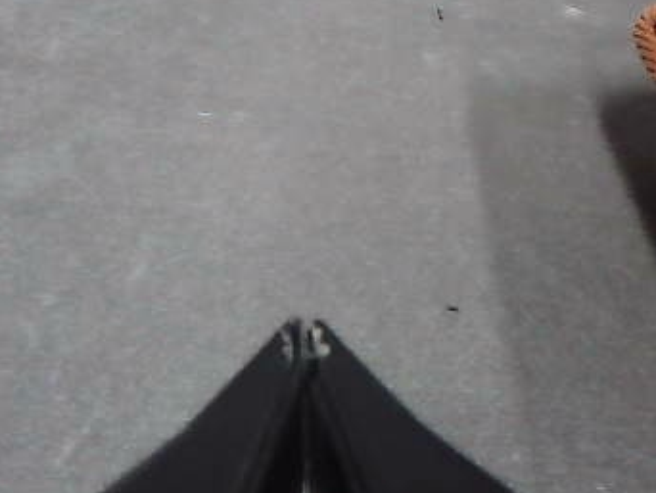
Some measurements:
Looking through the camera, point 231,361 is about 28.2 centimeters away.
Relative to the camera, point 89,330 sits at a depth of 29.0 centimeters.
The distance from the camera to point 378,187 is 35.8 centimeters.
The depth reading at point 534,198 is 35.4 centimeters.
